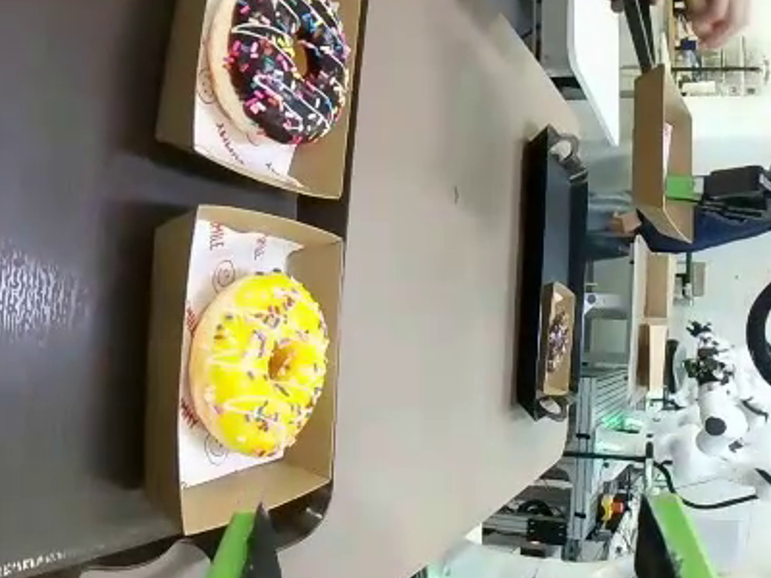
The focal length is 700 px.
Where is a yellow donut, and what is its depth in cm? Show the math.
Location: (261, 336)
Edges: (247, 452), (267, 274)
Apparent span = √((267 - 247)² + (452 - 274)²) = 179 px
Physical span ≈ 8.8 cm
Depth = focal length × physical span / apparent span = 700 × 8.8 / 179 = 34.4 cm
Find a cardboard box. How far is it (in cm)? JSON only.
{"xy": [274, 484], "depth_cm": 35.6}
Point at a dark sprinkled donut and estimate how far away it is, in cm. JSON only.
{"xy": [286, 18], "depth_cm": 32.0}
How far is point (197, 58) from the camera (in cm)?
27.9
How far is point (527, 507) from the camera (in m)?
2.702
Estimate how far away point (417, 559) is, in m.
0.595
